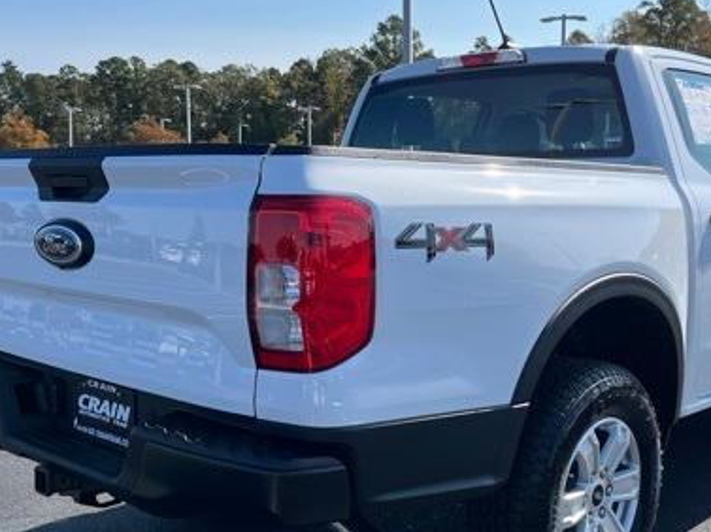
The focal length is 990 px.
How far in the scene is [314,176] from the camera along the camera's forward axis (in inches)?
96.4

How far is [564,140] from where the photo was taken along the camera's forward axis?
416 cm

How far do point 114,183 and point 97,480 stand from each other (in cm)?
86

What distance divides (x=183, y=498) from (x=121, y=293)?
64 centimetres

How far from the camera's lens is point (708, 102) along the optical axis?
13.8 feet

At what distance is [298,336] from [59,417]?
1.18m

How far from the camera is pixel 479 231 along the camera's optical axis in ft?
8.94

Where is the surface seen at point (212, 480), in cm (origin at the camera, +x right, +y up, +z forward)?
(-36, -54, 249)

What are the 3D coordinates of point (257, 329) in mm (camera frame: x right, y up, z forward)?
(-245, -159, 2506)

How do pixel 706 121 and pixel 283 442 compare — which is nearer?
pixel 283 442

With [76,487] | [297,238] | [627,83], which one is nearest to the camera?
[297,238]

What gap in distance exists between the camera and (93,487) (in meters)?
3.02

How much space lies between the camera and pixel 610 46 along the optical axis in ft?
13.3

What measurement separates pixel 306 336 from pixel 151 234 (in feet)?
1.98

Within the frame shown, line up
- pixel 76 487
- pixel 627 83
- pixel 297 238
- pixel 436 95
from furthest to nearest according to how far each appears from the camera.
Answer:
pixel 436 95
pixel 627 83
pixel 76 487
pixel 297 238

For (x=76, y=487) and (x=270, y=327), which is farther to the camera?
(x=76, y=487)

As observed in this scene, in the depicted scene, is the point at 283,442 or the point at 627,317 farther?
the point at 627,317

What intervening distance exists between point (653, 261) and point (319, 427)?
1.52m

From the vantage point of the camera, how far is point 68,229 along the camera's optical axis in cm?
304

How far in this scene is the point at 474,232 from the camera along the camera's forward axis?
2707 mm

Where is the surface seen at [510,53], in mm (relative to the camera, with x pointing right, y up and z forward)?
(679, 930, 4332)

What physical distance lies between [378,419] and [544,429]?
69 centimetres

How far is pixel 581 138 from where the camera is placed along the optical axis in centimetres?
409
